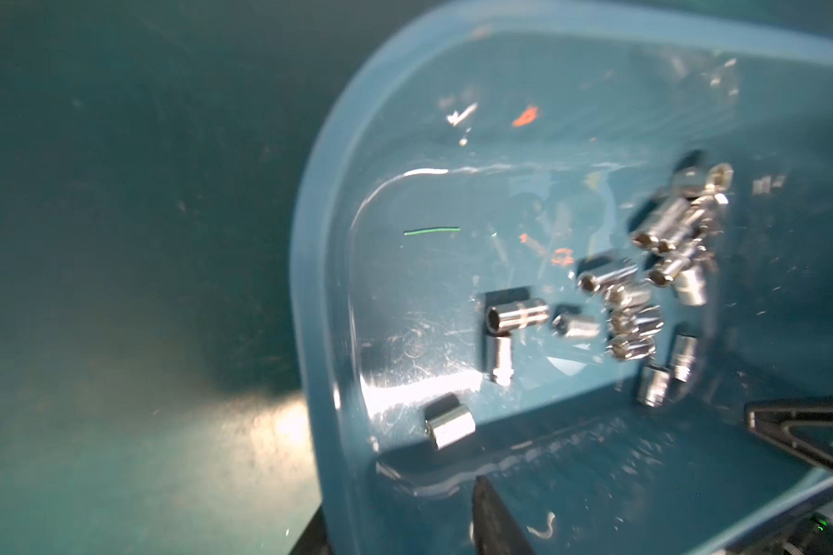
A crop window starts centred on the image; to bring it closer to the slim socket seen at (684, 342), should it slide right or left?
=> right
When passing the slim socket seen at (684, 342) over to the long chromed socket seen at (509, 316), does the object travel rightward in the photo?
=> no
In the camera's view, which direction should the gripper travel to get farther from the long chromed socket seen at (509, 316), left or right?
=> left
